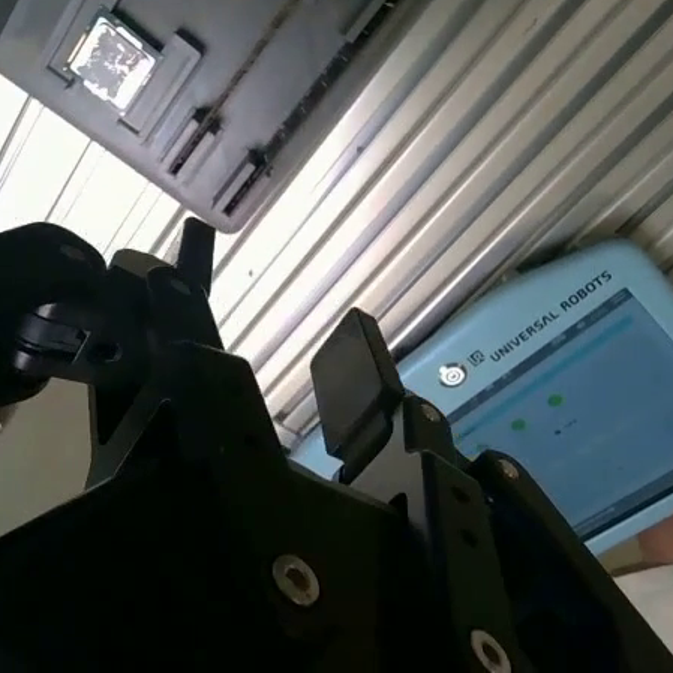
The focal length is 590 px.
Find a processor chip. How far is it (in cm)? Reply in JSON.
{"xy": [113, 62], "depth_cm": 29.5}
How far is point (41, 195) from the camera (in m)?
0.349
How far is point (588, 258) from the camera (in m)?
0.326
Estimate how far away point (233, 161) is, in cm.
32.7
